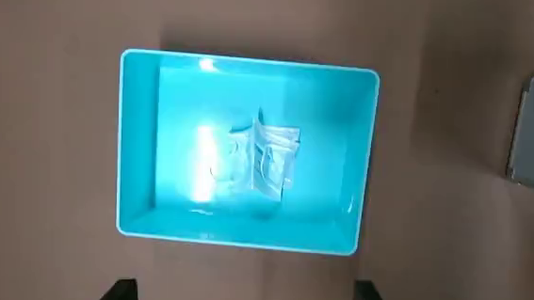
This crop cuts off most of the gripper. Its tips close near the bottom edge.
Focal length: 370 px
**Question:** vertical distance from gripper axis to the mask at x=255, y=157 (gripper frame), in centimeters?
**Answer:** Up by 1.5 cm

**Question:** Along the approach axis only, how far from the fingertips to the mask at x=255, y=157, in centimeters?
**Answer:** Approx. 41.2 cm

